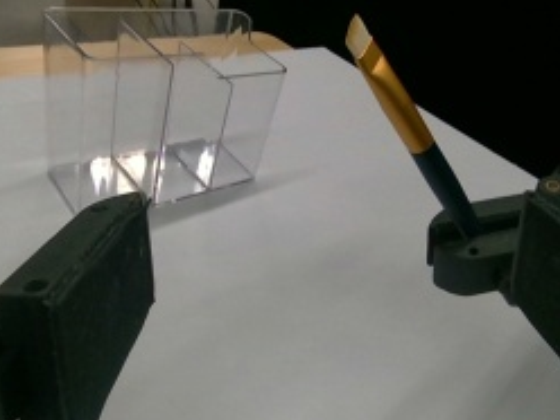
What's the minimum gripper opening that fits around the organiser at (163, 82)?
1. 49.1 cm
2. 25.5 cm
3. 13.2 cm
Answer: 3
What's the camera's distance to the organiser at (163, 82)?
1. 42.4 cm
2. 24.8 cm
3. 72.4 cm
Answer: 2
